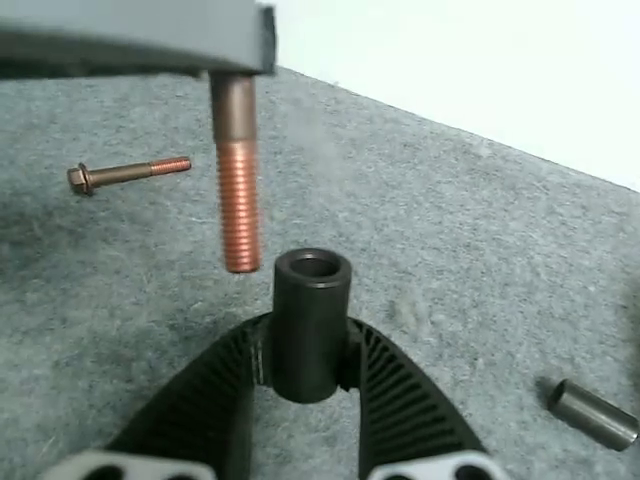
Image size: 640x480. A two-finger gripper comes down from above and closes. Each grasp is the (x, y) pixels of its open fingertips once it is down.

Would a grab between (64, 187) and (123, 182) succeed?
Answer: No

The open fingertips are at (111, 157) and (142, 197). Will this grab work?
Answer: Yes

